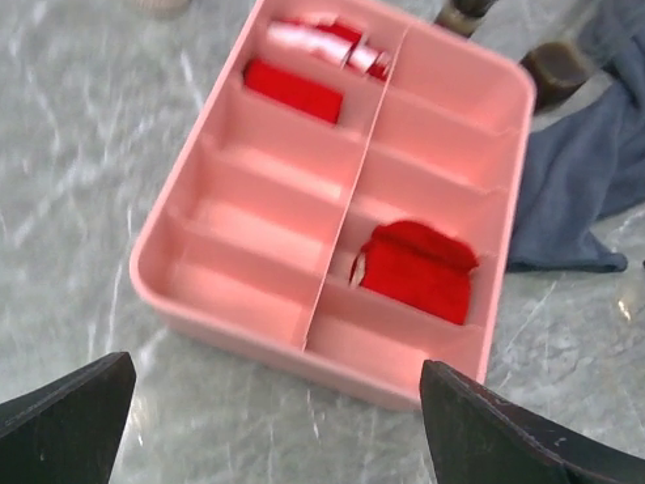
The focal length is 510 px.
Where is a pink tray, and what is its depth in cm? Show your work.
Pixel: (274, 196)
Edges: (192, 130), (503, 258)
Size in pixels = sqrt((503 - 192)^2 + (258 - 130)^2) = 336 px
Actual size ≈ 23.3 cm
Depth = focal length * actual size / size in pixels = 510 * 23.3 / 336 = 35.4 cm
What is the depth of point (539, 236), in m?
0.45
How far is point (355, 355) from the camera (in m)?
0.40
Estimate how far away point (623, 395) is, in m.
0.45
